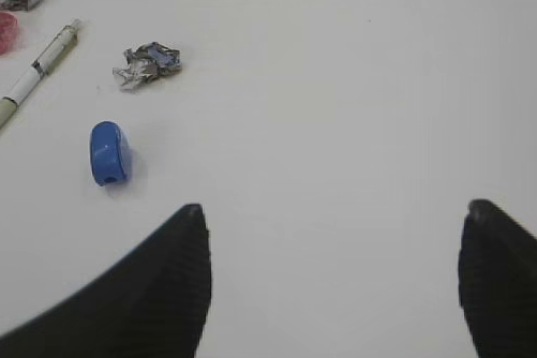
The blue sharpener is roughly 2.8 centimetres across.
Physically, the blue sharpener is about 4.3 centimetres in length.
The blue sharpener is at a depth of 34.8 centimetres.
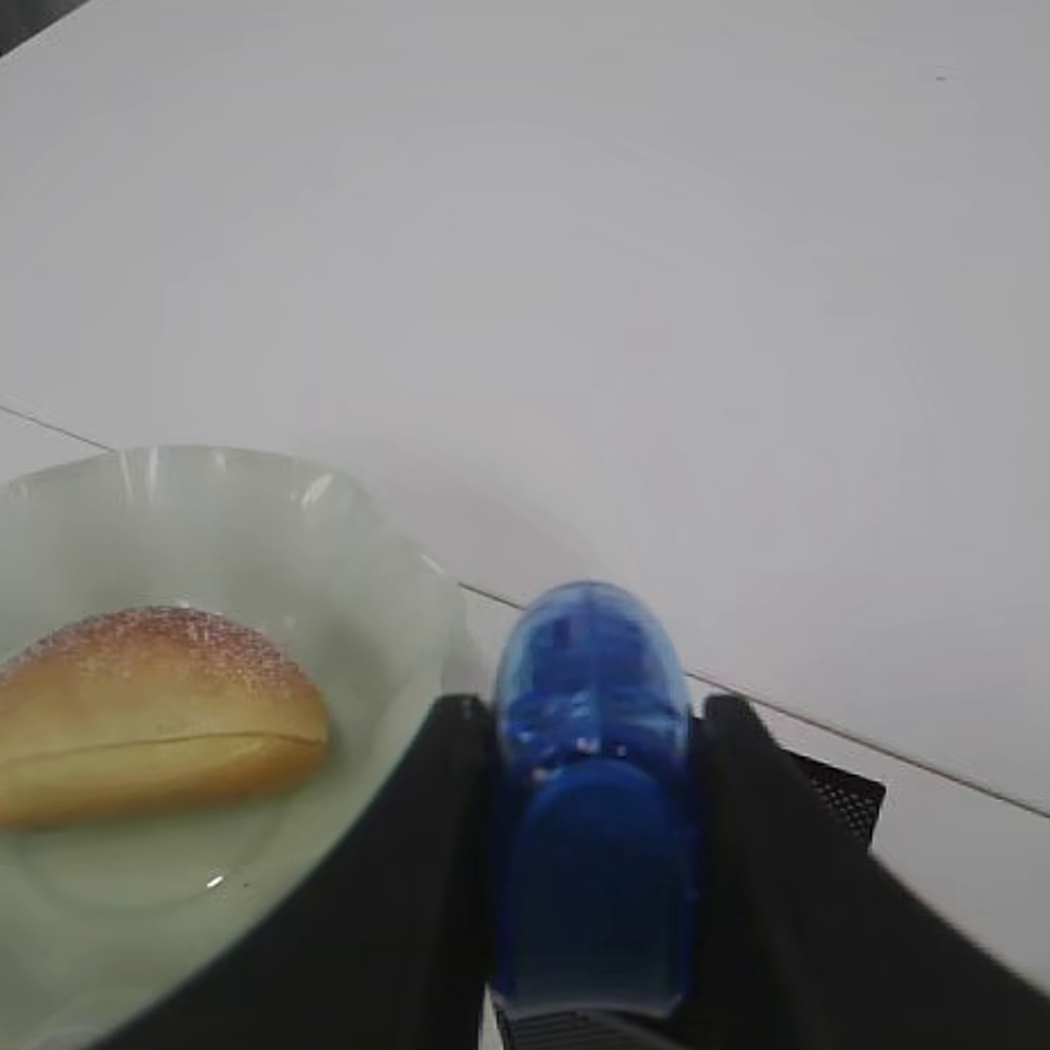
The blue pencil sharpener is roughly 1.7 centimetres across.
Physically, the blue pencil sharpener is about 4.1 centimetres in length.
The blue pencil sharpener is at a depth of 9.4 centimetres.
